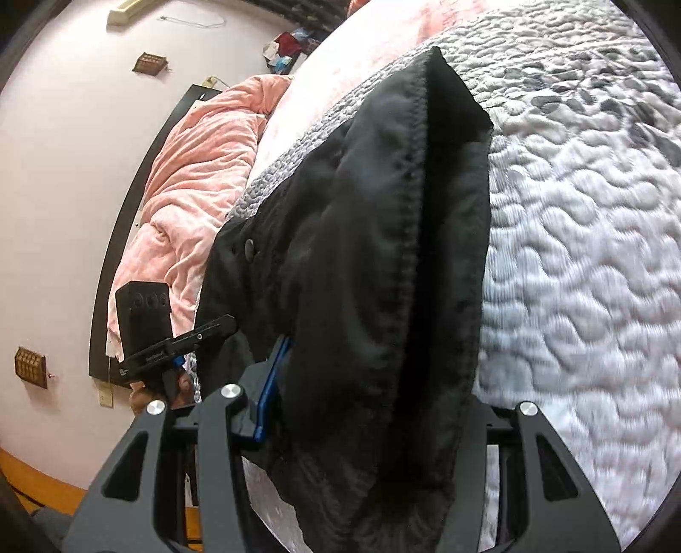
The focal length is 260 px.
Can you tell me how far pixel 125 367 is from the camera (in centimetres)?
19.4

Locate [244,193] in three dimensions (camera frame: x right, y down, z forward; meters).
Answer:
(-0.261, -0.228, 0.646)

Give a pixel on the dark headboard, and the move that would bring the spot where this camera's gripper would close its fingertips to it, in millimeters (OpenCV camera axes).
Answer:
(124,221), offset (-1161, -336, 876)

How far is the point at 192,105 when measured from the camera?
4.121ft

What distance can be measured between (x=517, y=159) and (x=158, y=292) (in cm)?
40.6

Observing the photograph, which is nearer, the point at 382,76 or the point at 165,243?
the point at 382,76

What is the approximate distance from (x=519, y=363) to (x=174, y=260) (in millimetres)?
854

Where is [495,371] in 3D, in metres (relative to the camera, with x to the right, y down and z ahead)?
(0.084, 0.052, 0.118)

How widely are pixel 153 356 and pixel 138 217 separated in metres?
1.309

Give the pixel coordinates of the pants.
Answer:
[383, 255]

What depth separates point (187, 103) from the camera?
1.237 m

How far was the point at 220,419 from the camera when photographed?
0.211 feet

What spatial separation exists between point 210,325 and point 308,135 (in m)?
0.395

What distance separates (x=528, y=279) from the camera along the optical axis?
11.6 cm

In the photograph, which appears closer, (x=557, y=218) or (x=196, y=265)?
(x=557, y=218)

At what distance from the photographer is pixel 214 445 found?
0.053 meters

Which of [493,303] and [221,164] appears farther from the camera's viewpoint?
[221,164]

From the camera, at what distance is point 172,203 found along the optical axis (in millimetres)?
724

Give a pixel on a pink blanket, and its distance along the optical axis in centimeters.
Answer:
(192, 183), 77.1 centimeters

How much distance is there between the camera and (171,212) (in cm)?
69.7

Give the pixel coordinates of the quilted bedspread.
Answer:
[575,255]
